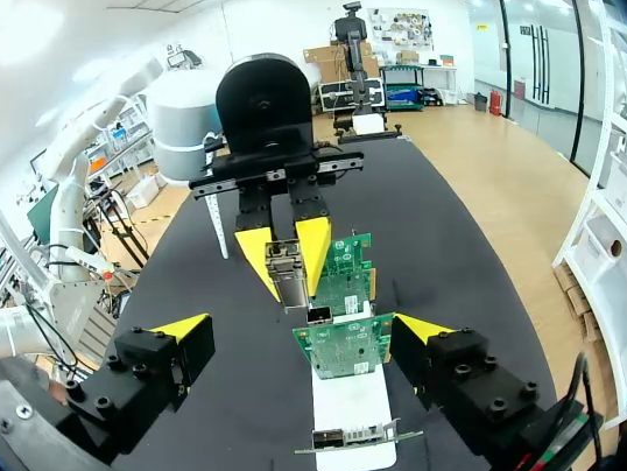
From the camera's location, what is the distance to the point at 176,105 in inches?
9.53

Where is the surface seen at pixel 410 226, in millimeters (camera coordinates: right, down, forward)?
(168, -15, 403)

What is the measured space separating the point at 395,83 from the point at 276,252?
4.073 m

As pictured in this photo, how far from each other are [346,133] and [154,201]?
2.446m

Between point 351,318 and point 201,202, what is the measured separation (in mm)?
517

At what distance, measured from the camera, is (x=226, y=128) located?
15.9cm

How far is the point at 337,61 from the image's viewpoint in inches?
103.16

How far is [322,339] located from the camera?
0.155 m

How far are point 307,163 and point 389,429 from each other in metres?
0.193

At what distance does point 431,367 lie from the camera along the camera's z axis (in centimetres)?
6.4

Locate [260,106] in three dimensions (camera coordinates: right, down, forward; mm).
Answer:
(-36, -87, 148)

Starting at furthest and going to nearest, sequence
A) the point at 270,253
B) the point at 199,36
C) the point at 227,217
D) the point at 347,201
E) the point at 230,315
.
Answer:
1. the point at 199,36
2. the point at 227,217
3. the point at 347,201
4. the point at 230,315
5. the point at 270,253

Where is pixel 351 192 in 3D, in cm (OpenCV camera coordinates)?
(8.0, -9.0, 51.1)

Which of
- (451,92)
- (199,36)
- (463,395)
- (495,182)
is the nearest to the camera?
(463,395)

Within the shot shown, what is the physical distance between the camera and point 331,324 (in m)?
0.143

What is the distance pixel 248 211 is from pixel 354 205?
1.150ft

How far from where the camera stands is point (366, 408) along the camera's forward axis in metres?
0.208

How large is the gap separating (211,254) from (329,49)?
3272mm

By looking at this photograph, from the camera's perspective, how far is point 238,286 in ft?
1.230

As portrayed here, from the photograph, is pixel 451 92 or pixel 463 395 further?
pixel 451 92

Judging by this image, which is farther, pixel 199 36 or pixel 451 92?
pixel 451 92

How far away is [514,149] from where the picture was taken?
1.984 meters
